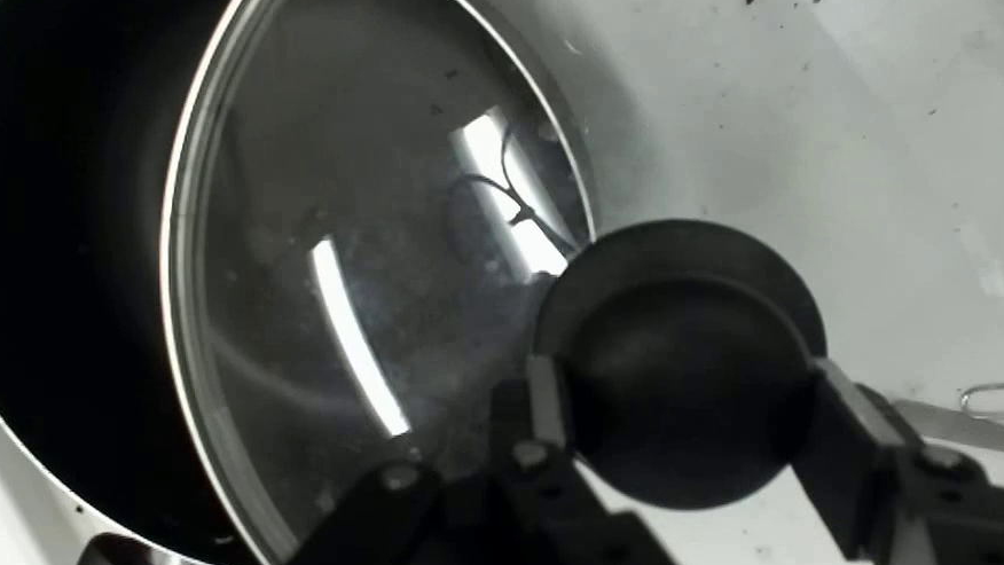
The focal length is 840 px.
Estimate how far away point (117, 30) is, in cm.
33.6
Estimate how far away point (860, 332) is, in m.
0.384
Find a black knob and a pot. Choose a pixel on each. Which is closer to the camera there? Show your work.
Black knob: pixel (687, 360), depth ≈ 15.8 cm
Pot: pixel (63, 248), depth ≈ 37.7 cm
Comparison: 15.8 < 37.7
Closer: black knob
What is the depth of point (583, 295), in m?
0.171
